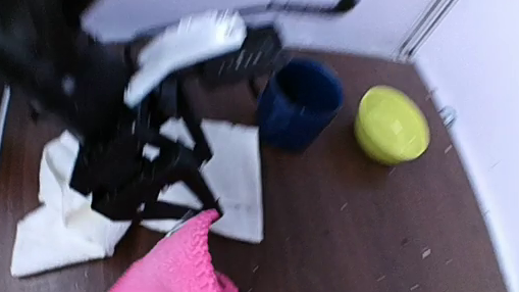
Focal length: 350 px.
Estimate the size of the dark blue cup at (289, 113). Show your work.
Physical span ≈ 11.6 cm
Opposite edges: (267, 142), (327, 68)
Apparent span = sqrt((327 - 267)^2 + (142 - 68)^2) = 95 px
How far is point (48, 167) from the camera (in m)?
0.324
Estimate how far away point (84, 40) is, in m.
0.162
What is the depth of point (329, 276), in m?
0.375
